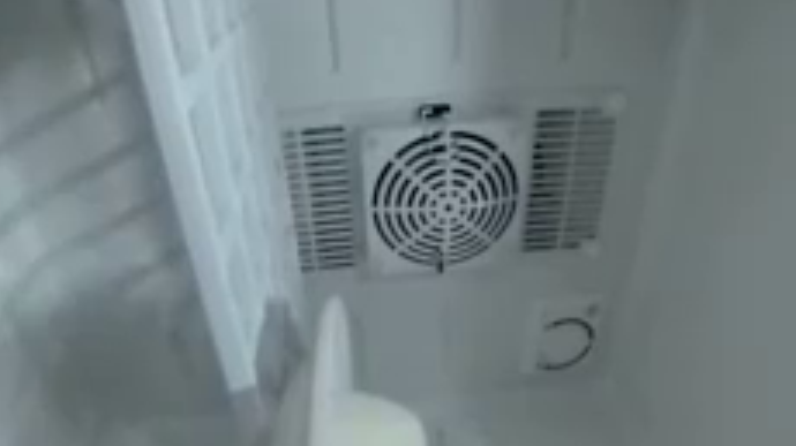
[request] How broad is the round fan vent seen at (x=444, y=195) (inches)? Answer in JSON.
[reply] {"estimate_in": 3.1}
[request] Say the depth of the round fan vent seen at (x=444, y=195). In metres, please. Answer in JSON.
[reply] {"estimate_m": 0.263}
